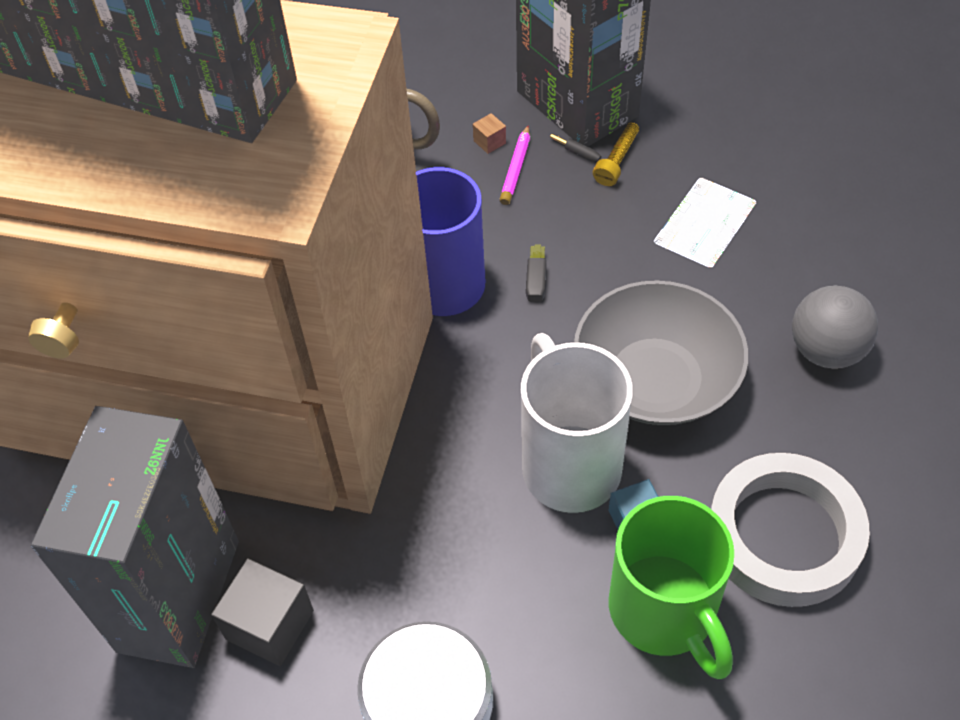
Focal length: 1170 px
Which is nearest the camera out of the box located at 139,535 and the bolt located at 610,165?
box
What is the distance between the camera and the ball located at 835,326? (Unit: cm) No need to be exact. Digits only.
86
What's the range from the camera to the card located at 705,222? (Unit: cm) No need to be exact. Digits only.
99
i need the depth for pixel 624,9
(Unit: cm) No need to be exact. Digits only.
95
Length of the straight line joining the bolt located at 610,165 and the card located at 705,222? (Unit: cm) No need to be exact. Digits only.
9
